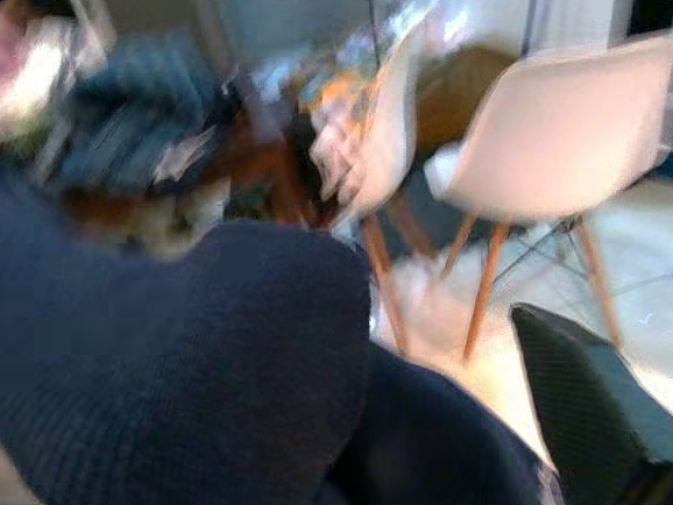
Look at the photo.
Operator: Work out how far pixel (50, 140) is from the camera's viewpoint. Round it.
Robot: 74cm or so.
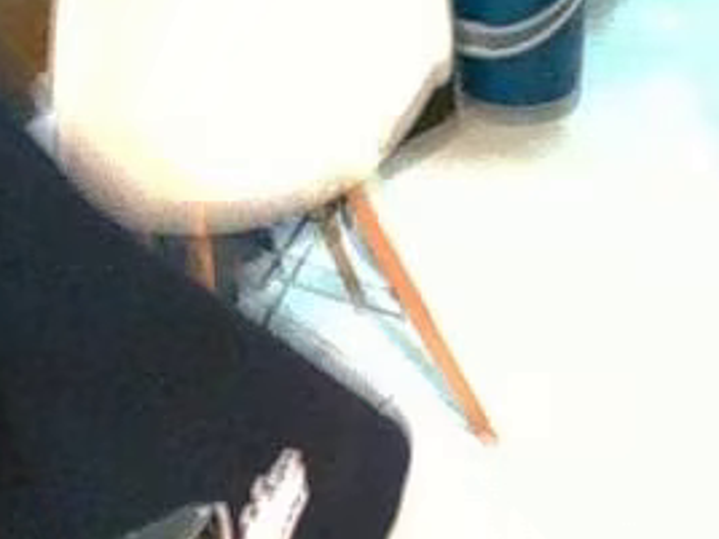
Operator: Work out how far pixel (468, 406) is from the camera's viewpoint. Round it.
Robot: 122cm or so.
